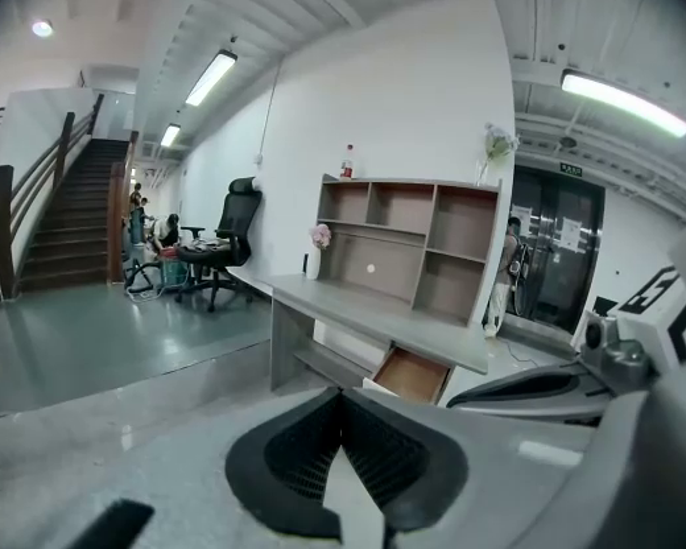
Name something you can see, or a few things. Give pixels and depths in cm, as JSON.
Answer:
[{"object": "drawer", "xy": [412, 375], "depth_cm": 57.8}]

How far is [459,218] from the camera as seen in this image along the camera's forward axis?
0.827 meters

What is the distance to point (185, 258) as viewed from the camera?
55.49 inches

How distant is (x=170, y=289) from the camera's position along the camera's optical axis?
5.164 feet

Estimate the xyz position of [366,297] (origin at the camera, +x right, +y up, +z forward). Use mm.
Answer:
(110, -109, 936)

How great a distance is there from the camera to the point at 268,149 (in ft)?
5.328

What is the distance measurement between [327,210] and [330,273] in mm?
392

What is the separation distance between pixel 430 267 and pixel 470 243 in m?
0.211

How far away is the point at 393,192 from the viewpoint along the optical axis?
0.997m

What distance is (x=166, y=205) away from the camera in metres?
3.588

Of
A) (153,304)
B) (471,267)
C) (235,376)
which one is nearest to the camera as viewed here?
(471,267)

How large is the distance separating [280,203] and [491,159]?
1419mm

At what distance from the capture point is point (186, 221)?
3210 mm

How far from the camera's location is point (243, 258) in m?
1.692

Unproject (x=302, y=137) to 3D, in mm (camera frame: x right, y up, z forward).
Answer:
(-298, 1045, 1365)

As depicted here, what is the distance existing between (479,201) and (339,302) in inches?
30.00

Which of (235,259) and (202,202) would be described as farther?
(202,202)

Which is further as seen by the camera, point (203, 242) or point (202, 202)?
point (202, 202)
